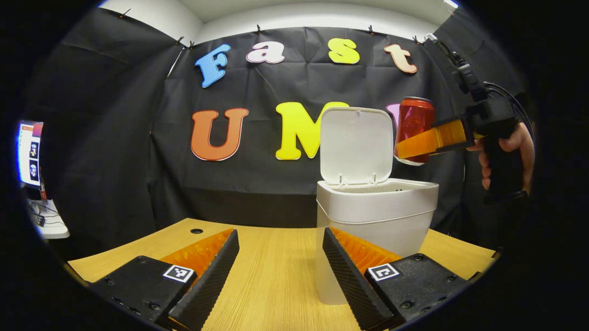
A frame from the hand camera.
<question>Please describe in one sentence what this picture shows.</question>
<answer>A wide-angle view shows a hand-held gripper with orange fingers holding a red can beside an open white bin on a wooden table, with another pair of gripper fingers in the foreground and colourful letters on a black backdrop.</answer>
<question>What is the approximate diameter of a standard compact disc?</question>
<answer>About 12 centimetres</answer>
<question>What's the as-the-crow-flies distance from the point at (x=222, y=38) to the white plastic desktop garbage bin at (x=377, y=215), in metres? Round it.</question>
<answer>approx 1.24 m</answer>
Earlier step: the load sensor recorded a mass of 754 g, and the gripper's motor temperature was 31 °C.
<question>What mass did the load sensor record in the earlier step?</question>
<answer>754 g</answer>
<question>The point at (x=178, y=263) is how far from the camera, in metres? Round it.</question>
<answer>About 0.07 m.</answer>
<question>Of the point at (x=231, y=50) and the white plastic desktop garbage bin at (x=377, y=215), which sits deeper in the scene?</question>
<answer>The point at (x=231, y=50) is the more distant one.</answer>
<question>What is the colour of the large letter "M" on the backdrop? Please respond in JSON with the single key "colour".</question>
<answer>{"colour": "yellow"}</answer>
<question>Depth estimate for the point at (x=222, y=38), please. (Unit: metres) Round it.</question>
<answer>Maybe 0.74 m.</answer>
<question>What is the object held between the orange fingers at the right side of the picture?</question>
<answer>It is a red can.</answer>
